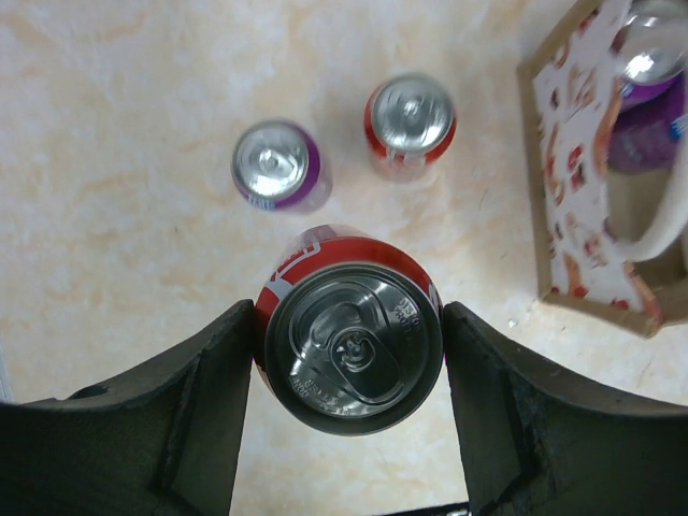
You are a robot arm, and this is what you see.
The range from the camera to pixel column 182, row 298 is 41.3 cm.
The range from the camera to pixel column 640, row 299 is 24.7 cm.
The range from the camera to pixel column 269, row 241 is 40.5 cm.
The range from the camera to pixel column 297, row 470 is 41.4 cm.
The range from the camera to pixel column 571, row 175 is 29.6 cm.
